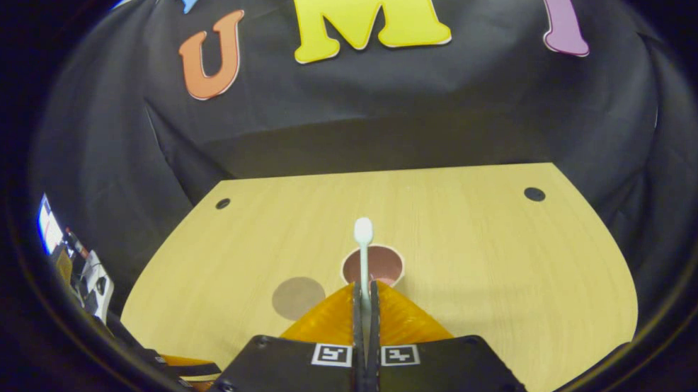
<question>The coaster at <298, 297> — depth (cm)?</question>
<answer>33.4 centimetres</answer>
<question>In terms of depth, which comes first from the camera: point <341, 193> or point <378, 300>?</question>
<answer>point <378, 300></answer>
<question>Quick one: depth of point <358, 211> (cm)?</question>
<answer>48.4 centimetres</answer>
